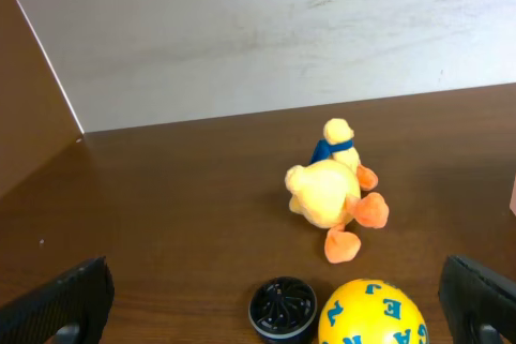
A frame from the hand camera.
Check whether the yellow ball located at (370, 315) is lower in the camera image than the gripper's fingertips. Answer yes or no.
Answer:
Yes
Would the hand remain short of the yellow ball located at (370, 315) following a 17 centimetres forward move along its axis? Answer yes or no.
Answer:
No
